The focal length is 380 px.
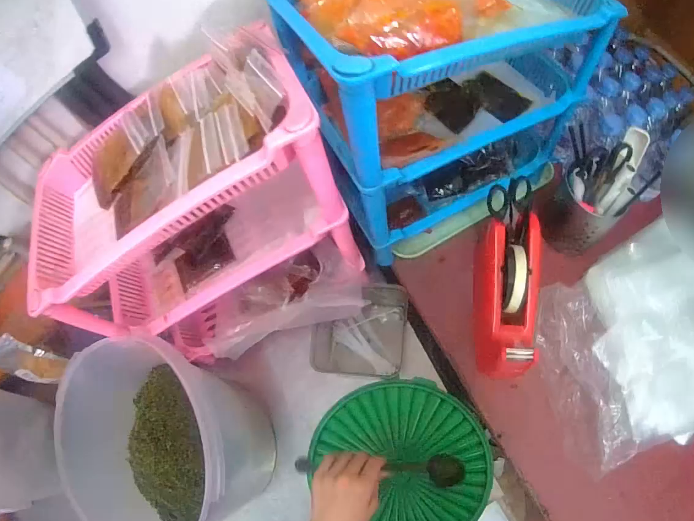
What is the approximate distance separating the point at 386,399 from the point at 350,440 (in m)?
0.08

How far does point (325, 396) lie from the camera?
495 mm

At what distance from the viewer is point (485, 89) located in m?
0.42

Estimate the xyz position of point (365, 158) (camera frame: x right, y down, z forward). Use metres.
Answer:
(0.014, -0.086, 0.312)

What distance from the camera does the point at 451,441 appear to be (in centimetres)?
43.6

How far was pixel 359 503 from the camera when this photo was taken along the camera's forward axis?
1.102 ft

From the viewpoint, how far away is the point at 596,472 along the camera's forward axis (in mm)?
352

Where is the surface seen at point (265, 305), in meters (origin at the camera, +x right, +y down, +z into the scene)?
(-0.102, 0.053, 0.457)

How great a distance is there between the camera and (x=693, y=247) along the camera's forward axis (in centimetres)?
41.5

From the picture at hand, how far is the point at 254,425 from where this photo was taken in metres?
0.50

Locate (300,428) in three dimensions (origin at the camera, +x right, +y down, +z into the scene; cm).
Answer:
(-7.1, 23.1, 49.0)

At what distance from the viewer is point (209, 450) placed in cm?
28.2

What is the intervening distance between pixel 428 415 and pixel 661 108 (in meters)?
0.62

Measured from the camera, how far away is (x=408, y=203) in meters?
0.52
